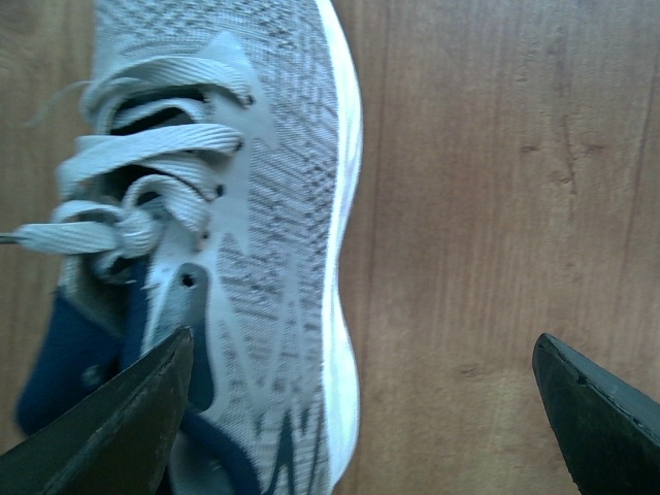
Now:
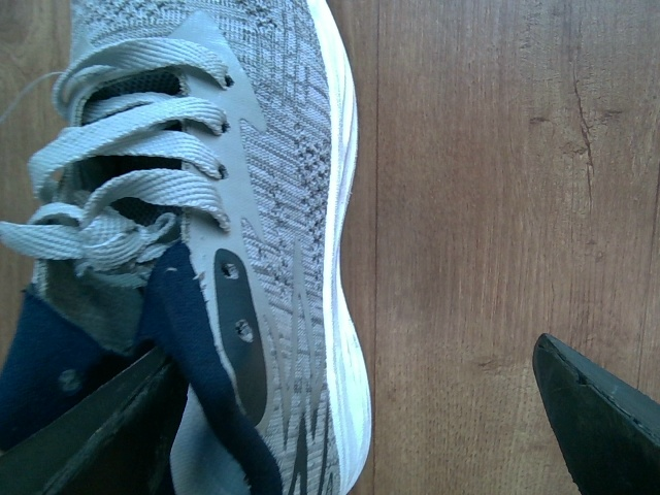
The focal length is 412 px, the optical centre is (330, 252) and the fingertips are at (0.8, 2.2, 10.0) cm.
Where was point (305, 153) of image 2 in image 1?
[313, 170]
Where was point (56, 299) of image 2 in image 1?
[83, 301]
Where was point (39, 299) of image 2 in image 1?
[68, 301]
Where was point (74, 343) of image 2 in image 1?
[98, 342]
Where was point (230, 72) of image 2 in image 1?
[253, 92]
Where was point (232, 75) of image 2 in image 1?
[254, 95]
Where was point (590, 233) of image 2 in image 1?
[569, 256]
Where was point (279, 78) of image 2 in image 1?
[296, 99]
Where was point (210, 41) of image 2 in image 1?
[235, 61]
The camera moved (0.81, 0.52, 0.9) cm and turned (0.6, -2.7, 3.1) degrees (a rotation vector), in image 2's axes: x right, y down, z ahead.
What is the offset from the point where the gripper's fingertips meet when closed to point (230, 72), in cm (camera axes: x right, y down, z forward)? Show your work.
Same point in image 1: (253, 92)
Lens distortion: small
Corrected for the turn = (253, 92) rotated by (-0.6, 2.7, -3.1) degrees = (265, 102)
Shift in x = 265 − 230 = 35 px
Pixels from centre = 265 − 330 = -65 px
Depth = (focal length × move right − pixels from centre × move ahead) / shift = (412 × 0.81 − (-65) × 0.9) / 35 = (333.72 − (-58.5)) / 35 = 392.22 / 35 = 11.2 cm
Right of the camera = (x − centre x) × depth / focal length = (230 − 330) × 11.2 / 412 = -2.7 cm
Down from the camera = (y − centre y) × depth / focal length = (72 − 252) × 11.2 / 412 = -4.9 cm
Offset = (right, down, depth) − fingertips = (-2.7, -4.9, 11.2) − (0.8, 2.2, 10.0) = (-3.5, -7.1, 1.2) cm
Between the fingers? no
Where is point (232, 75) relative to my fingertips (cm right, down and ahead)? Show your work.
Same point in image 1: (254, 95)
Lens distortion: small
Corrected for the turn = (254, 95) rotated by (-0.6, 2.7, -3.1) degrees = (266, 105)
Shift in x = 266 − 232 = 34 px
Pixels from centre = 266 − 330 = -64 px
Depth = (focal length × move right − pixels from centre × move ahead) / shift = (412 × 0.81 − (-64) × 0.9) / 34 = (333.72 − (-57.6)) / 34 = 391.32 / 34 = 11.5 cm
Right of the camera = (x − centre x) × depth / focal length = (232 − 330) × 11.5 / 412 = -2.7 cm
Down from the camera = (y − centre y) × depth / focal length = (75 − 252) × 11.5 / 412 = -4.9 cm
Offset = (right, down, depth) − fingertips = (-2.7, -4.9, 11.5) − (0.8, 2.2, 10.0) = (-3.5, -7.1, 1.5) cm
Between the fingers? no
